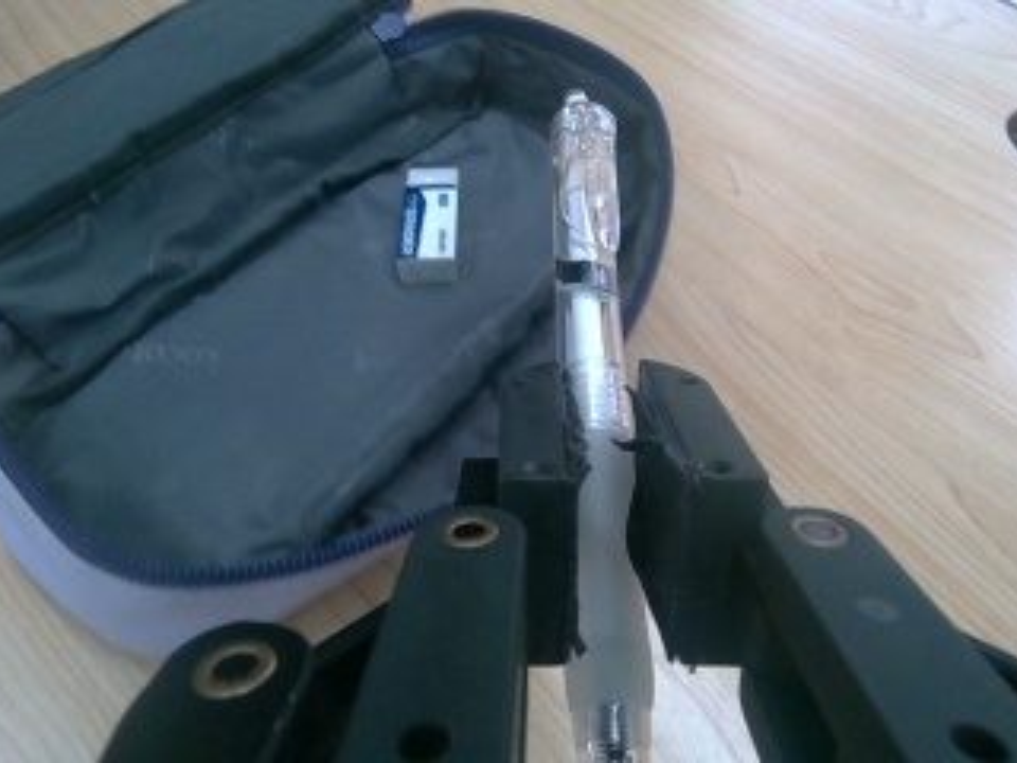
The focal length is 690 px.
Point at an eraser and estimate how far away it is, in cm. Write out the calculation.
Location: (424, 262)
Edge pixels: (402, 225), (456, 225)
Size in pixels = 456 - 402 = 54 px
Real size ≈ 1.7 cm
Distance from the camera = focal length * real size / size in pixels = 690 * 1.7 / 54 = 21.7 cm
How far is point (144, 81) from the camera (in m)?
0.23
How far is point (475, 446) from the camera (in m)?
0.18
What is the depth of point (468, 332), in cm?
20.0
